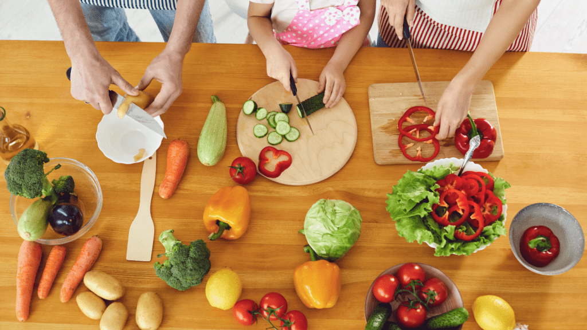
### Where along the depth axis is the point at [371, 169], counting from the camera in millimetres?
1037

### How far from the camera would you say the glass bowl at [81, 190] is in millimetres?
999

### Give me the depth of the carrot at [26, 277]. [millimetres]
909

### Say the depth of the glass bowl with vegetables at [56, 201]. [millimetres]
929

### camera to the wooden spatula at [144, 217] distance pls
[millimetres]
985

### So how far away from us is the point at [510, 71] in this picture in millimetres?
1118

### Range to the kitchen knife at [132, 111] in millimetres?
960

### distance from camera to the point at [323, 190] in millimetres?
1017

